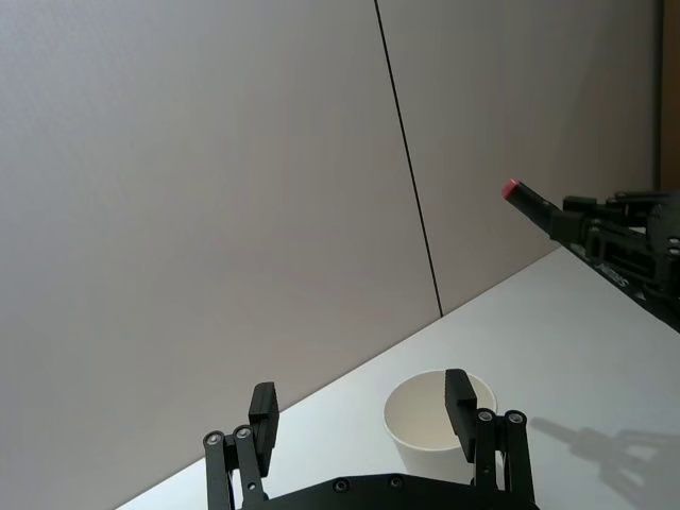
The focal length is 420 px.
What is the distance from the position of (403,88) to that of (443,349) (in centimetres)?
34.1

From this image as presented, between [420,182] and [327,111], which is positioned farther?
[420,182]

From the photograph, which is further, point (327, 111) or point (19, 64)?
point (327, 111)

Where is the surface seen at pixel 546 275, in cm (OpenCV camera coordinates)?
(32.3, 4.3, 65.6)

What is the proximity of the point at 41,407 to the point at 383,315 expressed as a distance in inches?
15.32

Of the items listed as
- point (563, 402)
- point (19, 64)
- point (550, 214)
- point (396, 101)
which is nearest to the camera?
point (550, 214)

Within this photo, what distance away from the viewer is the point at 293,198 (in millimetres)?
483

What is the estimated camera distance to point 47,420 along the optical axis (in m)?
0.396

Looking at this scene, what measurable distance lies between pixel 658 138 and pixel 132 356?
2.976 ft

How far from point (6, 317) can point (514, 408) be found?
49.4cm

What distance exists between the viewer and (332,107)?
1.595 feet

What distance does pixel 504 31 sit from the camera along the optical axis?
569mm

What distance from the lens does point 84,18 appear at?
0.359 meters

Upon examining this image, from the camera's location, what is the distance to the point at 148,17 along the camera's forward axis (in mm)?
382

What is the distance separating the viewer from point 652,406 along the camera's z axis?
15.96 inches

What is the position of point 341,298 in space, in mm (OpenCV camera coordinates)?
(0, 63, 536)

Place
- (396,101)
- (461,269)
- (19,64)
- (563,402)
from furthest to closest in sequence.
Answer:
(461,269) > (396,101) > (563,402) > (19,64)

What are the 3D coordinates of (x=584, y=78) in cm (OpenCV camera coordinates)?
(38.1, -26.7, 64.9)

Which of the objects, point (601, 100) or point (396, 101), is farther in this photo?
point (601, 100)

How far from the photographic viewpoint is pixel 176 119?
1.342 ft

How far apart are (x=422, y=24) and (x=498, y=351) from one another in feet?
1.372

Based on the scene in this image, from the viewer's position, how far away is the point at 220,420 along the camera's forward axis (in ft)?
1.596

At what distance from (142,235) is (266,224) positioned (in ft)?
0.418
